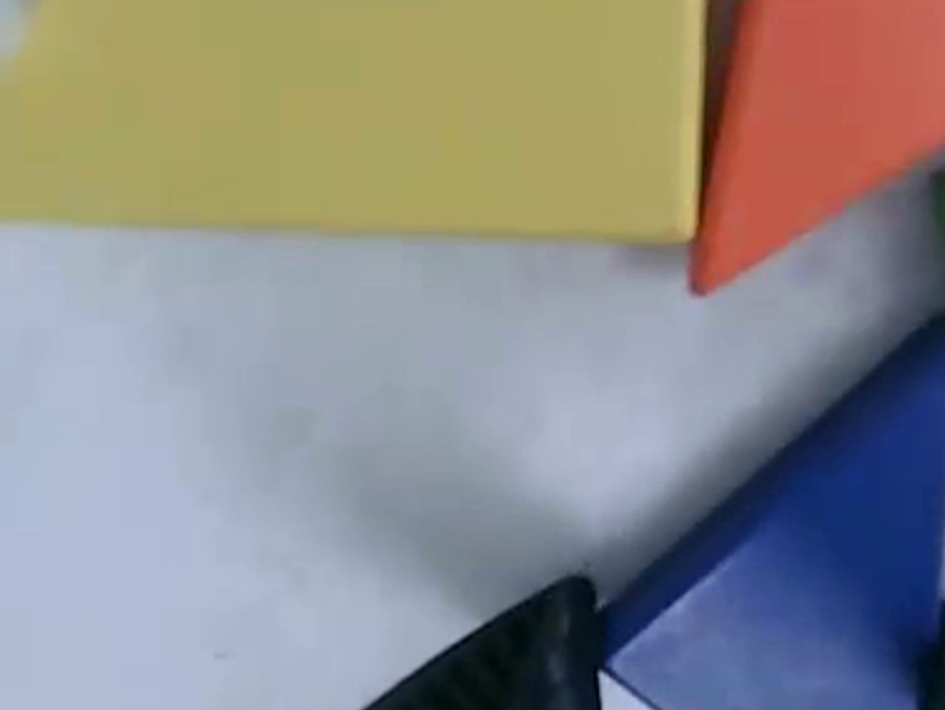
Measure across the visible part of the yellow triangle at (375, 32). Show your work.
Actual span ≈ 5.8 cm
Endpoints: (29, 22), (700, 43)
Apparent span = √((700 - 29)² + (43 - 22)²) = 671 px
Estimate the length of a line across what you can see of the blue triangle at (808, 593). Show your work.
Actual span ≈ 3.3 cm
Endpoints: (647, 574), (938, 609)
Apparent span = √((938 - 647)² + (609 - 574)²) = 293 px
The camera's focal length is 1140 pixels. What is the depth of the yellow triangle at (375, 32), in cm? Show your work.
Distance = focal length · actual span / apparent span = 1140 · 5.8 / 671 = 9.9 cm
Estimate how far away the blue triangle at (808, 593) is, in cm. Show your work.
Distance = focal length · actual span / apparent span = 1140 · 3.3 / 293 = 12.8 cm
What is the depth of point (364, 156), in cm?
10.1
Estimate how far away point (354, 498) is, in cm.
12.8
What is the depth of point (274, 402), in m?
0.12
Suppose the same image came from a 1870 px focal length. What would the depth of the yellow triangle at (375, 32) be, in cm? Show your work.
Distance = focal length · actual span / apparent span = 1870 · 5.8 / 671 = 16.2 cm
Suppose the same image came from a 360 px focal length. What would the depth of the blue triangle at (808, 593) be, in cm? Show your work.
Distance = focal length · actual span / apparent span = 360 · 3.3 / 293 = 4.1 cm
